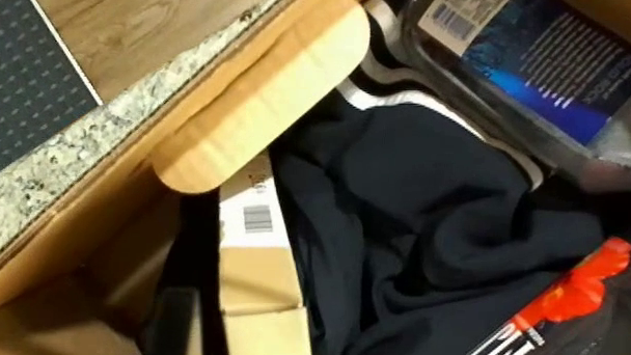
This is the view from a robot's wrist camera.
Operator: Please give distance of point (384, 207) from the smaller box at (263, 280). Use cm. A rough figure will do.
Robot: 16 centimeters.
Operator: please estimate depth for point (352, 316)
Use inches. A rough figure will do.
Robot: 15 inches.
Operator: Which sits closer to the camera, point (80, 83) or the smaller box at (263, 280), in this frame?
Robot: The smaller box at (263, 280).
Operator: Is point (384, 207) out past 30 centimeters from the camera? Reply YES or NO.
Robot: YES.
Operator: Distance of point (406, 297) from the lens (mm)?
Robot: 389 millimeters.
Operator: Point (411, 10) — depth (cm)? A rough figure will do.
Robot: 40 centimeters.
